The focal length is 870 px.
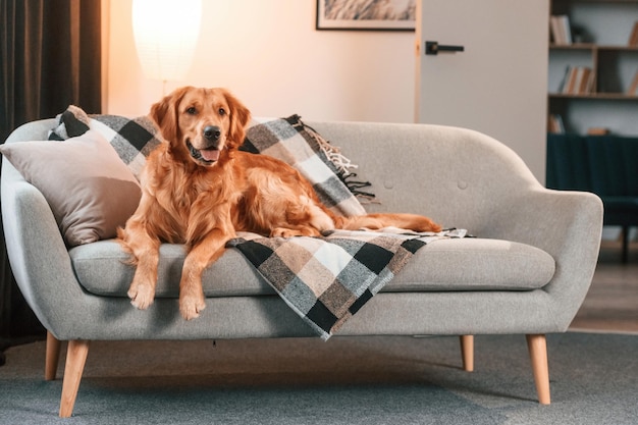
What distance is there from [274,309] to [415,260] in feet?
1.32

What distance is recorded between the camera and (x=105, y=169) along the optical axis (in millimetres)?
2537

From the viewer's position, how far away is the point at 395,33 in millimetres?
4797

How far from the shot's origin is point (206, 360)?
308 centimetres

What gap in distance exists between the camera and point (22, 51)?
3.46 metres

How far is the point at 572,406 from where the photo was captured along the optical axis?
244 cm

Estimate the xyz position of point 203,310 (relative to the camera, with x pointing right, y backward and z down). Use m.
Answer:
(-0.30, -2.27, 0.26)

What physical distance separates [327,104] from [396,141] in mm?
1711

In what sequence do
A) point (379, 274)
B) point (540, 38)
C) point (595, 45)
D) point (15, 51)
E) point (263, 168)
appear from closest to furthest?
point (379, 274)
point (263, 168)
point (15, 51)
point (540, 38)
point (595, 45)

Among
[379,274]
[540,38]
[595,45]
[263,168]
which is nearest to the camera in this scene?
[379,274]

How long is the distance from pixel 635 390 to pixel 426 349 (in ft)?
2.94

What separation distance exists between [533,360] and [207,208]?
1019 mm

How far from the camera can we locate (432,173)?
10.2 feet

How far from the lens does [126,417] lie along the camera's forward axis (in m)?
2.23

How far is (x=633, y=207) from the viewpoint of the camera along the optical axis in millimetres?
5680

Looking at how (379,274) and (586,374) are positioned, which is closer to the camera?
(379,274)

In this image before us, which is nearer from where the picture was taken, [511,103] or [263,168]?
[263,168]

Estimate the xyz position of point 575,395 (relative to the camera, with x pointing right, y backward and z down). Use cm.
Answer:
(76, -257, 54)

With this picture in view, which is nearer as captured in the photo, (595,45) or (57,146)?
(57,146)

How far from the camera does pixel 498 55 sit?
430 cm

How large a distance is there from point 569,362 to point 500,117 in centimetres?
160

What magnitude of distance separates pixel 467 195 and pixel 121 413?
4.77ft

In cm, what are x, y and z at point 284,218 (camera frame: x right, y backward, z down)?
(-11, -269, 2)
